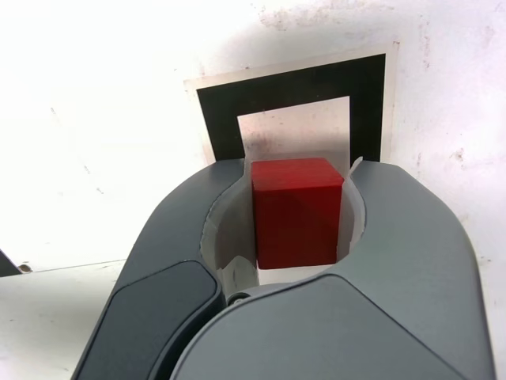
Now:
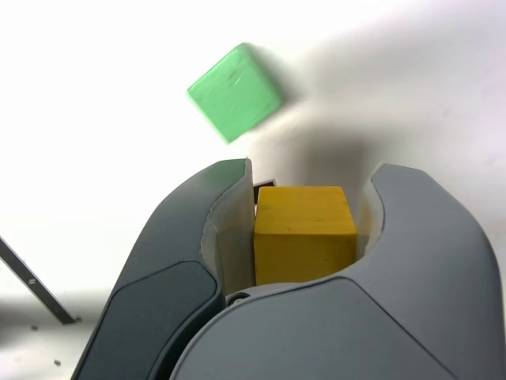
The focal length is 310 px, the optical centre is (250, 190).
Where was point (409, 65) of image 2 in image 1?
out of view
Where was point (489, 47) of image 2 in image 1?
out of view
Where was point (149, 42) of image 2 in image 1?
out of view
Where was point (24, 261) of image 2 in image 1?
out of view
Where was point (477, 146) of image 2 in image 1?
out of view
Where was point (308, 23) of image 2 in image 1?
out of view
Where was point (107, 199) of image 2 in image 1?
[98, 58]
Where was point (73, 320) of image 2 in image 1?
[16, 269]
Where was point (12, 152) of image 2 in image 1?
out of view
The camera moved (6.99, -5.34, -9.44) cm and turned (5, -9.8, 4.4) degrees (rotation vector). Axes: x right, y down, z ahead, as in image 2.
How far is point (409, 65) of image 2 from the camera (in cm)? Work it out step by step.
Match in image 1: out of view, so can't triangulate
Depth ≈ 19.2 cm
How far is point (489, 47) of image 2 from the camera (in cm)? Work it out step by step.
Match in image 1: out of view, so can't triangulate
Depth ≈ 18.4 cm
